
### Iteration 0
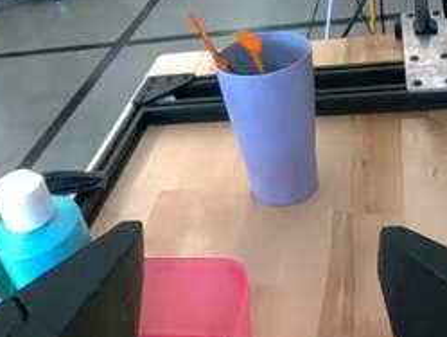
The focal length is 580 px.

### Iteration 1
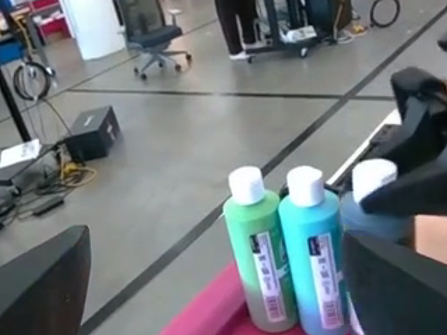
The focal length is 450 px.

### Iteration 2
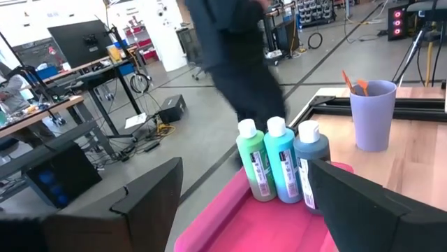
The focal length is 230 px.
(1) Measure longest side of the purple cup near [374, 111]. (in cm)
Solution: 14.3

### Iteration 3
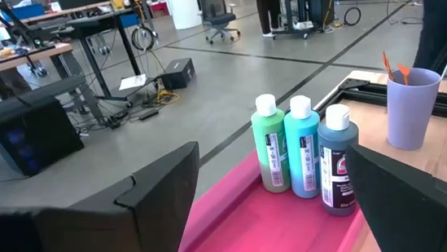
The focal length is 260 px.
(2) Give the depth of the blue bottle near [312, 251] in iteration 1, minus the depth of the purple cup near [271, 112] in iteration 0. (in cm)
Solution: -8.4
